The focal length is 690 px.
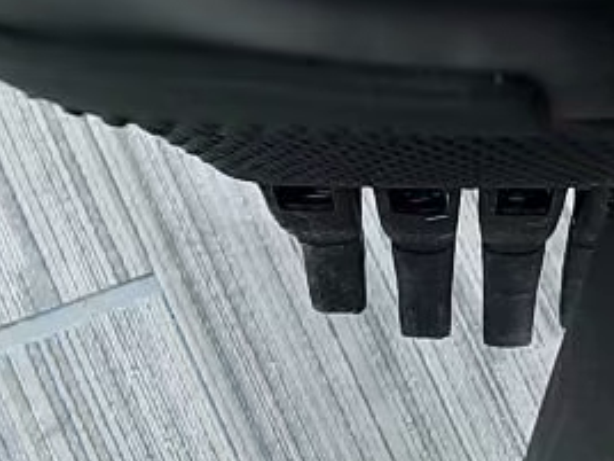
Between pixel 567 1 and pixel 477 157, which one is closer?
pixel 567 1

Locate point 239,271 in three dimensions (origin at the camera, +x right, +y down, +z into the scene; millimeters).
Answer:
(-55, 37, 628)

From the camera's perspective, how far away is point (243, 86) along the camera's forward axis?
0.067m

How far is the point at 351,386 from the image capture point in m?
0.596

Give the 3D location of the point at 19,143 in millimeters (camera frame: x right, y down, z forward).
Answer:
(-228, -68, 666)

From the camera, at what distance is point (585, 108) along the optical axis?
0.059 meters

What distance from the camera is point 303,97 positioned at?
0.215 feet

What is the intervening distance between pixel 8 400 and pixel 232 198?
234 mm

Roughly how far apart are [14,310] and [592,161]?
0.614 metres

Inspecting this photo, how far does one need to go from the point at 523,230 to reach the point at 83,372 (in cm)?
54.6

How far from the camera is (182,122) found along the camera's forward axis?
0.080m

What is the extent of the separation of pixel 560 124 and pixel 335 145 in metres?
0.030

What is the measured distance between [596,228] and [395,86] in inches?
2.74

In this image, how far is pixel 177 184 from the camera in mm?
650

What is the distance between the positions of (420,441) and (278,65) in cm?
56.1

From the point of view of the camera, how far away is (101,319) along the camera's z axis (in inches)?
24.59

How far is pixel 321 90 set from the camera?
0.064m

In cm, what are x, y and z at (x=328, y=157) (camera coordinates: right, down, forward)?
(0.3, -0.9, 9.3)

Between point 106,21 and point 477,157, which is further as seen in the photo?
point 477,157

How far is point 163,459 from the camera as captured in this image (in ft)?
1.943
